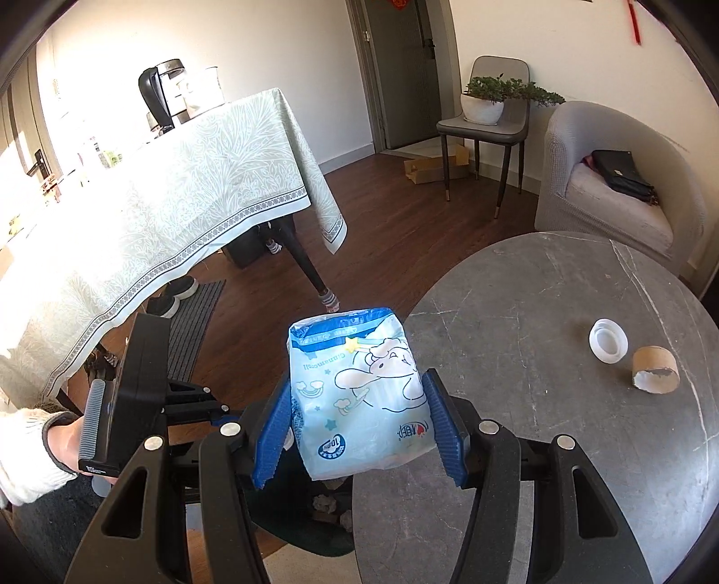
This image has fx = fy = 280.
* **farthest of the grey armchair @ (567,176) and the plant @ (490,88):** The plant.
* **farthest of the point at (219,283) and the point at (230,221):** The point at (219,283).
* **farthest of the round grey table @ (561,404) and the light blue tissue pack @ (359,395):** The round grey table.
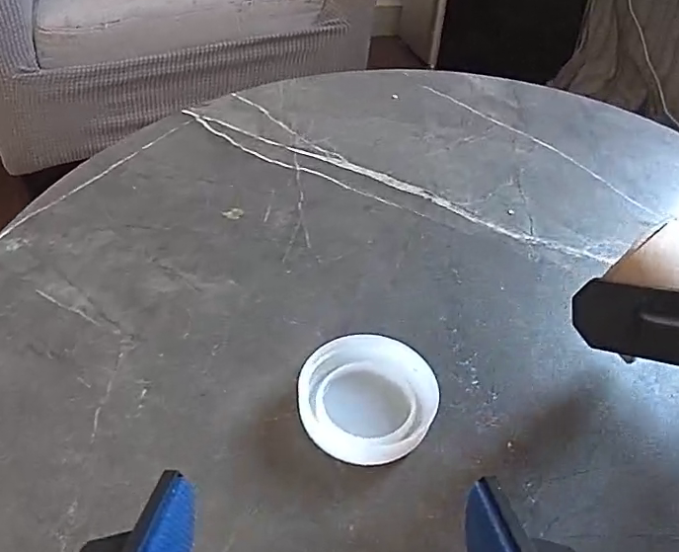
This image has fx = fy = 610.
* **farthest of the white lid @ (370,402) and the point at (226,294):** The point at (226,294).
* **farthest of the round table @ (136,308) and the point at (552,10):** The point at (552,10).
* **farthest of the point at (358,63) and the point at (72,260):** The point at (358,63).
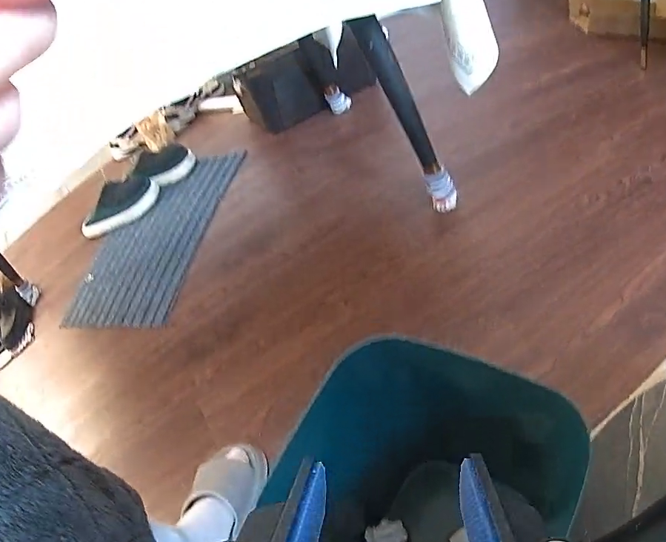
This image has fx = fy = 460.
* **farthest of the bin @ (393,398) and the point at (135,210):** The point at (135,210).
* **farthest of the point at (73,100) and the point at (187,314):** The point at (187,314).
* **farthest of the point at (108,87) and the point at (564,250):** The point at (564,250).
